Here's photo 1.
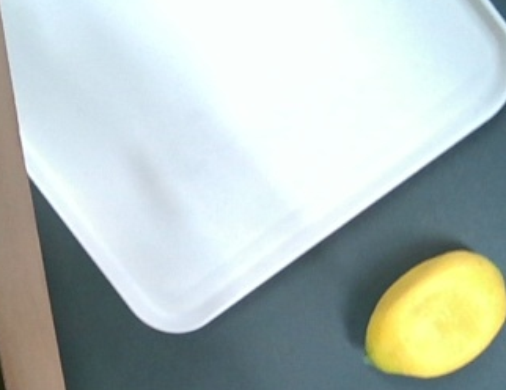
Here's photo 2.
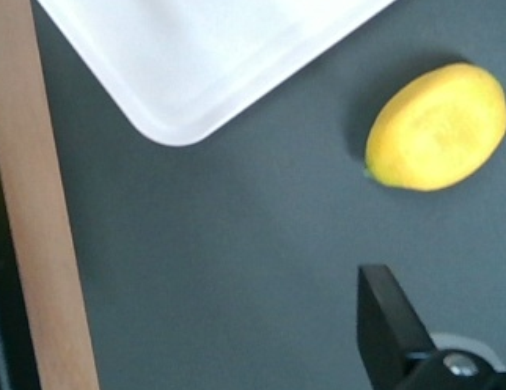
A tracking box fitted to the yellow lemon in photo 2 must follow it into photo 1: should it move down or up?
down
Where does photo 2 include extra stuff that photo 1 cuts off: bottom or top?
bottom
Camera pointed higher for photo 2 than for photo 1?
no
